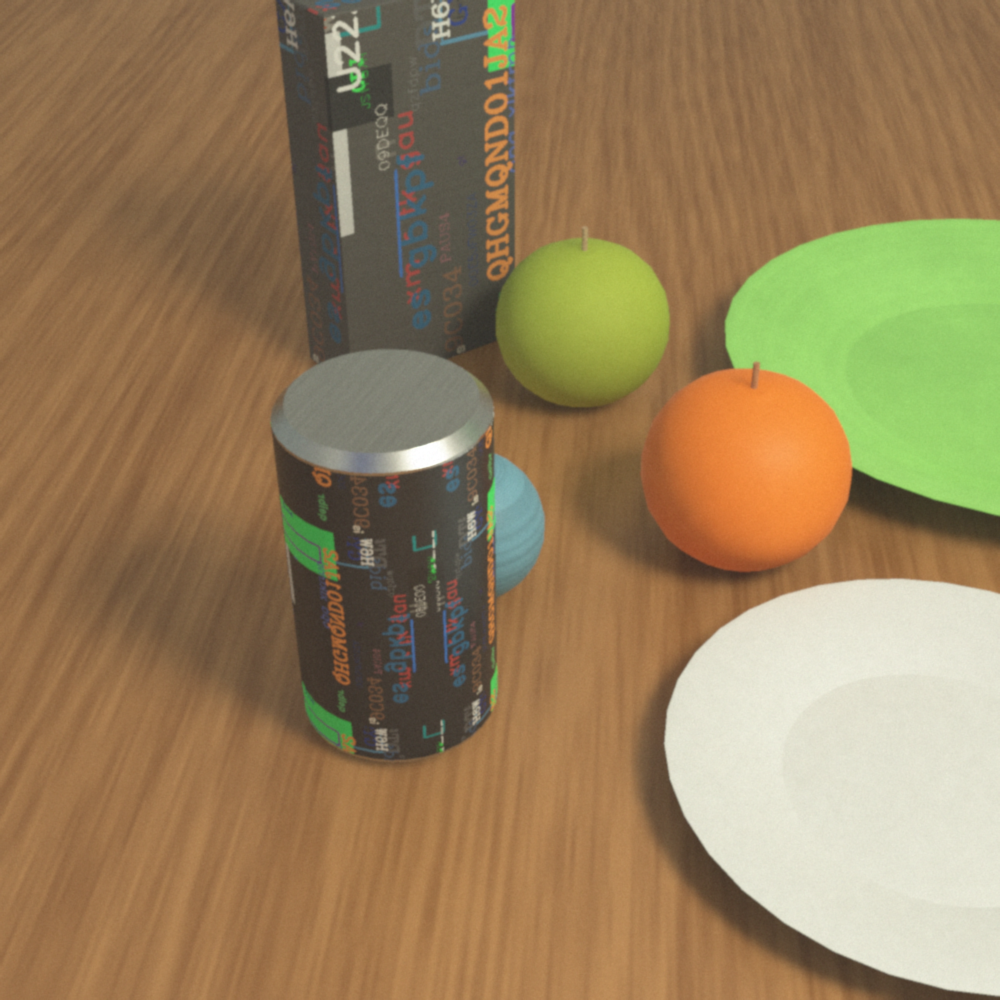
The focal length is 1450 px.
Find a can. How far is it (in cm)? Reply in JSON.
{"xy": [390, 550], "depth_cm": 41.9}
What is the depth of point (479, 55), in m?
0.61
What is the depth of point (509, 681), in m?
0.51
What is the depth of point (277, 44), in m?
1.06
